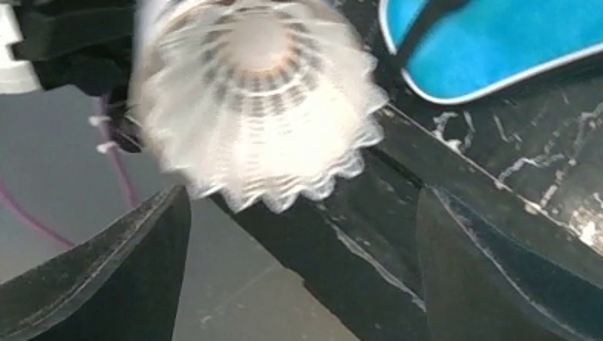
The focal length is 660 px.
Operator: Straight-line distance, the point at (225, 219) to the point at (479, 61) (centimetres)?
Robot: Just about 25.3 cm.
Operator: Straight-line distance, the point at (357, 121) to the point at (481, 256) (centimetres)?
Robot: Just about 9.8 cm.
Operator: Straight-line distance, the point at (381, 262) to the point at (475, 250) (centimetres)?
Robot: Just about 38.1 cm.
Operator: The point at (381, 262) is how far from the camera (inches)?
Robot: 19.0 in, roughly.
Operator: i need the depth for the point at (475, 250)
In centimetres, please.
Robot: It's about 10.5 cm away.
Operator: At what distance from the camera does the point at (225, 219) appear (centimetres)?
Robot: Roughly 55.9 cm from the viewpoint.
